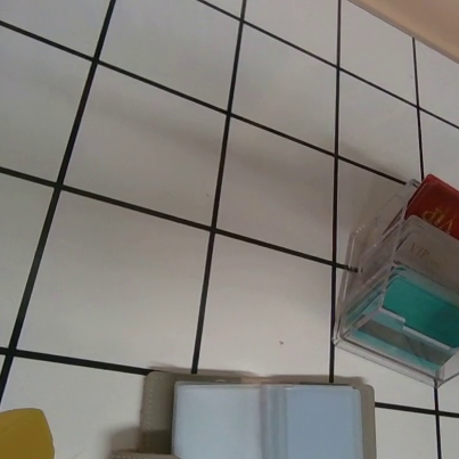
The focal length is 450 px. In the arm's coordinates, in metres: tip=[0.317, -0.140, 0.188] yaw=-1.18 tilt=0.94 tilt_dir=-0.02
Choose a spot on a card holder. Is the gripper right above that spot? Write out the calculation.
Card holder: at (268, 458)
Spot straight below the gripper: (109, 438)
Gap right in the image ≈ 0.091 m
Gap up in the image ≈ -0.011 m
Image right, in the arm's axes = (cos(yaw), sin(yaw)) = (cos(-1.18), sin(-1.18)) = (0.381, -0.925)
Image up, in the arm's axes = (-sin(yaw), cos(yaw)) = (0.925, 0.381)
Move = gap right × image right + gap up × image up = 0.091 × (0.381, -0.925) + (-0.011) × (0.925, 0.381) = (0.024, -0.088) m
Target = tip + move = (0.317, -0.140) + (0.024, -0.088) = (0.341, -0.228) m
Distance to move = √(0.024² + (-0.088)²) = 0.091 m
Lined up (within 0.02 m)? 0.091 ≥ 0.02, so no
